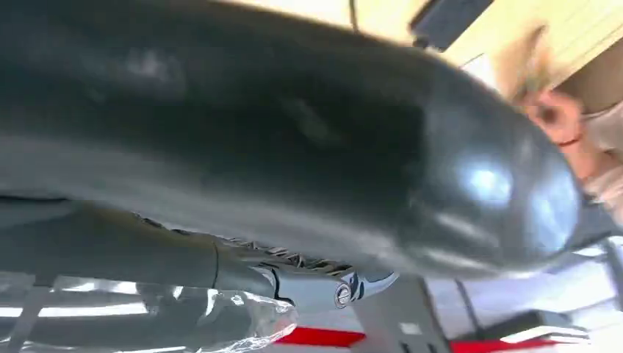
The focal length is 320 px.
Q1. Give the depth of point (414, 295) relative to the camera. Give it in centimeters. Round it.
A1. 99 cm

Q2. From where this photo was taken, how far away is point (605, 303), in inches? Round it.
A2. 167 in

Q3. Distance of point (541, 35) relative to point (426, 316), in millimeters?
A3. 811 mm

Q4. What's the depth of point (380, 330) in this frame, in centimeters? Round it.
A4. 85 cm

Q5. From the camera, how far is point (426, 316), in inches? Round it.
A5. 37 in

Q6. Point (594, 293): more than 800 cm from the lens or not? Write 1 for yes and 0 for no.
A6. 0

